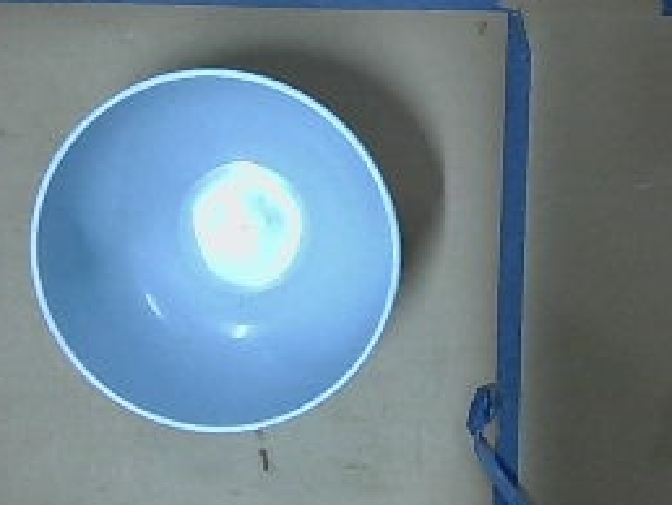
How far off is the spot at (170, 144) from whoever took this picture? About 48.5 centimetres
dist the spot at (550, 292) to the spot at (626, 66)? About 9.8 centimetres
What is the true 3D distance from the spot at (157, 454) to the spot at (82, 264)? About 9.8 centimetres
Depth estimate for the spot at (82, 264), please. About 48.1 centimetres
